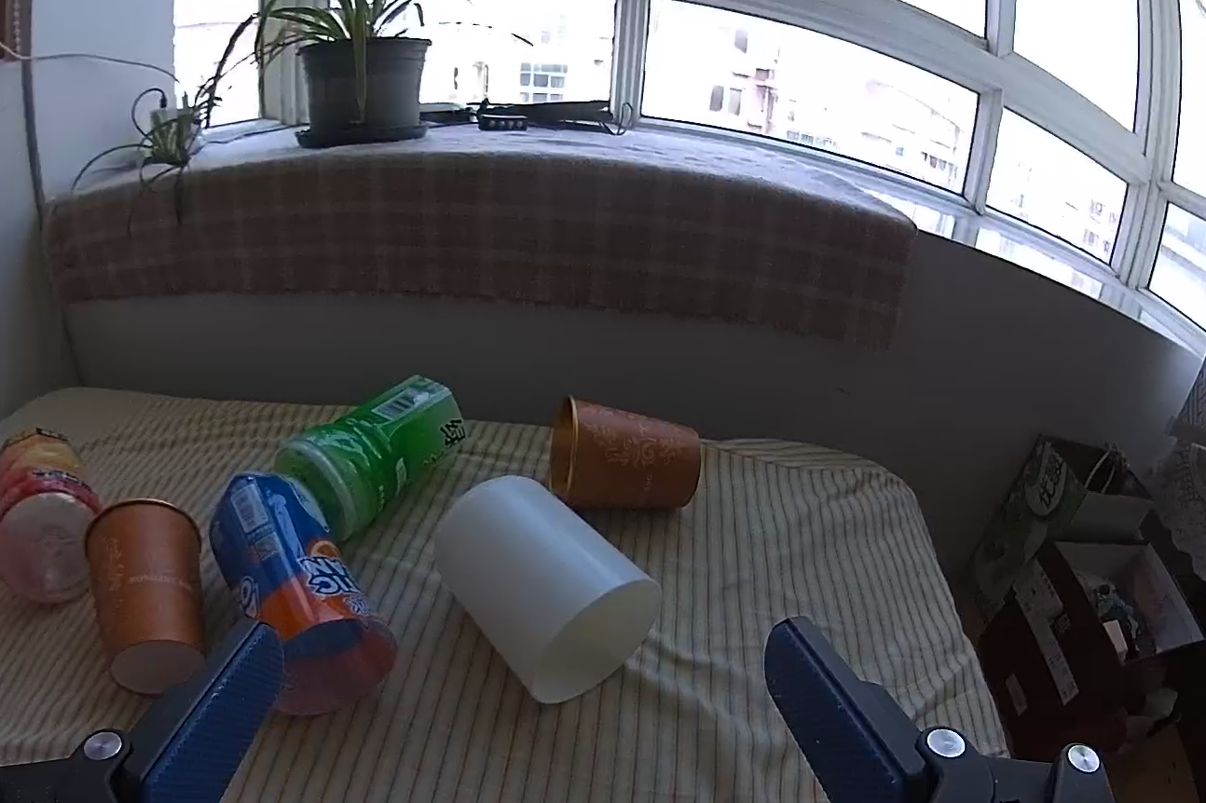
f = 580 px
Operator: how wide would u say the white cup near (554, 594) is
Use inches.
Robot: Somewhere near 2.6 inches.
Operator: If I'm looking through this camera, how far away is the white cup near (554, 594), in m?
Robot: Estimated at 0.221 metres.
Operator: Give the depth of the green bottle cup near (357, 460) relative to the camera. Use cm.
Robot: It's roughly 30.5 centimetres from the lens.
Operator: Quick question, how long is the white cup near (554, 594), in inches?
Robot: Maybe 4.3 inches.
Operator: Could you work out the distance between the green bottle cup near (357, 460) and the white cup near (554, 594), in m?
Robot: It comes to 0.143 metres.
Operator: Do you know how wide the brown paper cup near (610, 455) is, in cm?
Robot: About 5.6 centimetres across.
